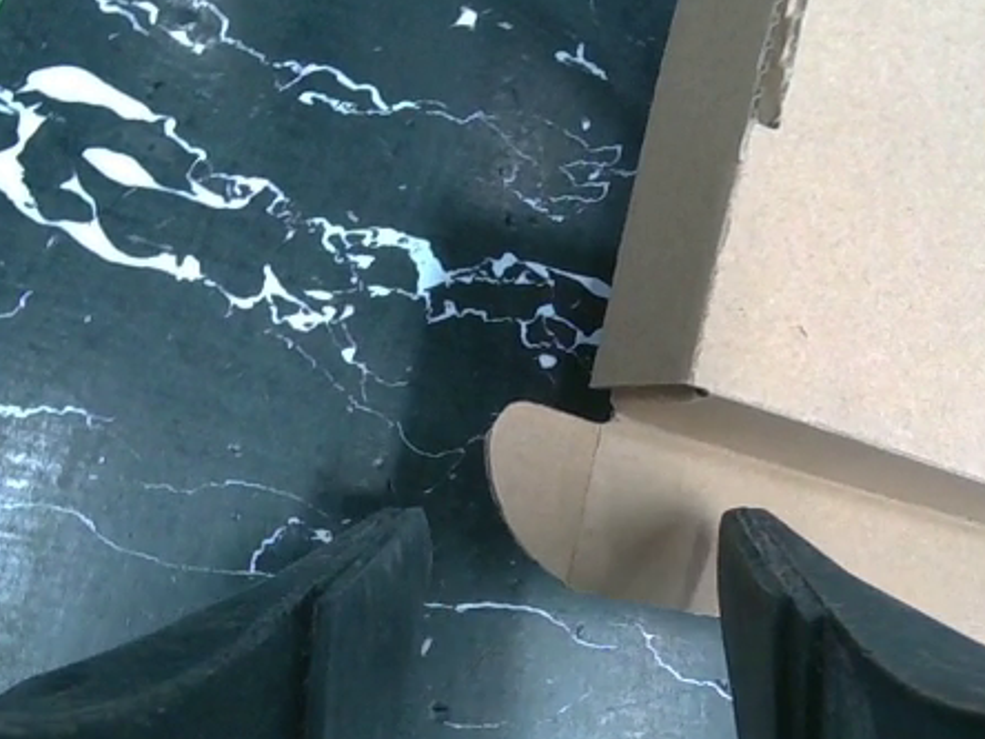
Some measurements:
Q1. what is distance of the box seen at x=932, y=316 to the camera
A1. Approximately 0.141m

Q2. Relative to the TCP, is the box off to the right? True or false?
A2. True

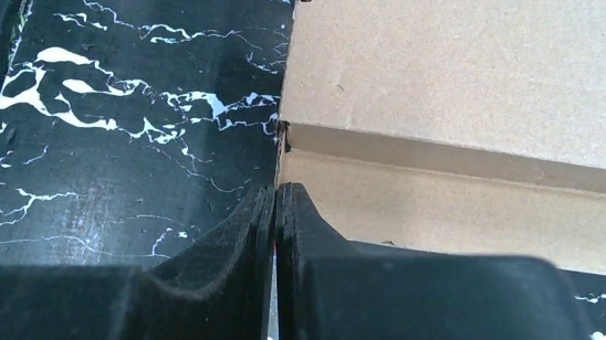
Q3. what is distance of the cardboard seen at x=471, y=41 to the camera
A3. Approximately 0.139m

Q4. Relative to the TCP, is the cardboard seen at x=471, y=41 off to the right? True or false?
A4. True

